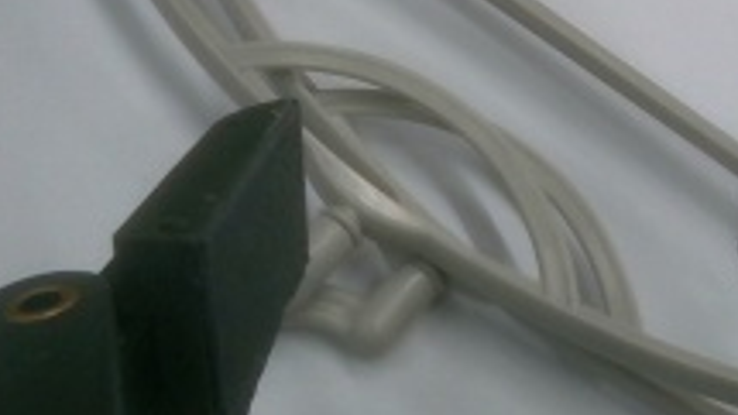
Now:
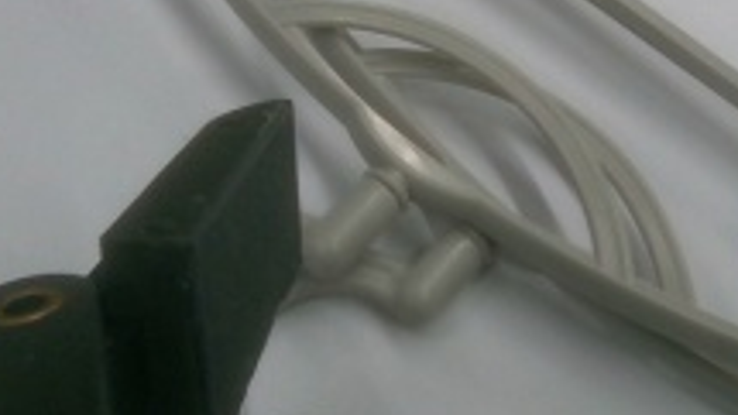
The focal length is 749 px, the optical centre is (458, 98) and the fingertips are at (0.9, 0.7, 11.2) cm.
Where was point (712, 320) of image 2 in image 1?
[658, 345]
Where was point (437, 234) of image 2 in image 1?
[392, 268]
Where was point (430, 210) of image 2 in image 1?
[384, 245]
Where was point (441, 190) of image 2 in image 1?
[393, 225]
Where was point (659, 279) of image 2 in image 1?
[606, 307]
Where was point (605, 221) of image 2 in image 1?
[552, 250]
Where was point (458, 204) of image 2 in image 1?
[409, 238]
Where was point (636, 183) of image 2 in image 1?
[583, 212]
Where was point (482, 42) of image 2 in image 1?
[432, 79]
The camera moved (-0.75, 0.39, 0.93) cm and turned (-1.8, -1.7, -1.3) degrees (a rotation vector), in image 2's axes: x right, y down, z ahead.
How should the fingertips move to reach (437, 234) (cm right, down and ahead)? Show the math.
Match in image 1: (392, 268)
Lens distortion: small
Without the rotation = (392, 268) rotated by (1.8, 1.7, 1.3) degrees = (411, 242)
Disparity in x = 411 - 437 = -26 px
Pixels from centre = 411 - 458 = -47 px
Depth = (focal length × move right - pixels from centre × move ahead) / disparity = (749 × (-0.75) - (-47) × 0.93) / (-26) = (-561.75 - (-43.71)) / (-26) = -518.04 / (-26) = 19.9 cm
Right of the camera = (x - centre x) × depth / focal length = (437 - 458) × 19.9 / 749 = -0.6 cm
Down from the camera = (y - centre y) × depth / focal length = (234 - 98) × 19.9 / 749 = 3.6 cm
From the fingertips = (right, down, depth) - fingertips = (-0.6, 3.6, 19.9) - (0.9, 0.7, 11.2) = (-1.5, 2.9, 8.7) cm
Between the fingers? no
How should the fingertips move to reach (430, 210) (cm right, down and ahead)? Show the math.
Match in image 1: (384, 245)
Lens distortion: small
Without the rotation = (384, 245) rotated by (1.8, 1.7, 1.3) degrees = (404, 219)
Disparity in x = 404 - 430 = -26 px
Pixels from centre = 404 - 458 = -54 px
Depth = (focal length × move right - pixels from centre × move ahead) / disparity = (749 × (-0.75) - (-54) × 0.93) / (-26) = (-561.75 - (-50.22)) / (-26) = -511.53 / (-26) = 19.7 cm
Right of the camera = (x - centre x) × depth / focal length = (430 - 458) × 19.7 / 749 = -0.7 cm
Down from the camera = (y - centre y) × depth / focal length = (210 - 98) × 19.7 / 749 = 2.9 cm
From the fingertips = (right, down, depth) - fingertips = (-0.7, 2.9, 19.7) - (0.9, 0.7, 11.2) = (-1.6, 2.2, 8.5) cm
Between the fingers? no
